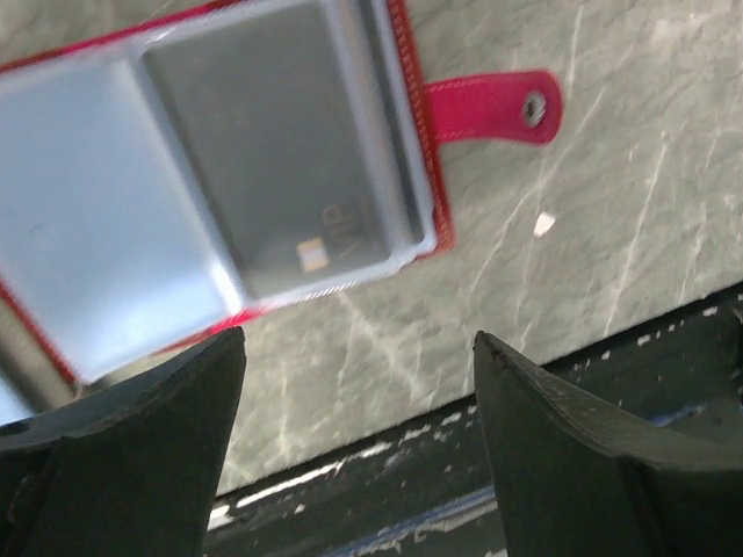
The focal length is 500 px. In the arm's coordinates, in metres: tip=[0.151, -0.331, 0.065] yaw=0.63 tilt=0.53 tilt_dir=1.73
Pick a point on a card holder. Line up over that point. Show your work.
Card holder: at (175, 174)
Spot straight below the gripper: (334, 288)
Offset right in the image ≈ -0.049 m
Offset up in the image ≈ 0.043 m
Image right, in the arm's axes = (cos(yaw), sin(yaw)) = (cos(0.63), sin(0.63)) = (0.808, 0.589)
Image up, in the arm's axes = (-sin(yaw), cos(yaw)) = (-0.589, 0.808)
Move = offset right * image right + offset up * image up = -0.049 * (0.808, 0.589) + 0.043 * (-0.589, 0.808) = (-0.065, 0.006) m
New position = tip + move = (0.151, -0.331) + (-0.065, 0.006) = (0.086, -0.325) m
Length of the move = sqrt((-0.065)^2 + 0.006^2) = 0.065 m
Lined up before the move (within 0.02 m)? 0.065 >= 0.02, so no
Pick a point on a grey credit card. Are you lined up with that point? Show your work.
Grey credit card: at (247, 80)
Spot straight below the gripper: (334, 288)
Offset right in the image ≈ -0.025 m
Offset up in the image ≈ 0.071 m
Image right, in the arm's axes = (cos(yaw), sin(yaw)) = (cos(0.63), sin(0.63)) = (0.808, 0.589)
Image up, in the arm's axes = (-sin(yaw), cos(yaw)) = (-0.589, 0.808)
Move = offset right * image right + offset up * image up = -0.025 * (0.808, 0.589) + 0.071 * (-0.589, 0.808) = (-0.062, 0.043) m
New position = tip + move = (0.151, -0.331) + (-0.062, 0.043) = (0.089, -0.288) m
Length of the move = sqrt((-0.062)^2 + 0.043^2) = 0.075 m
Lined up (within 0.02 m)? 0.075 >= 0.02, so no
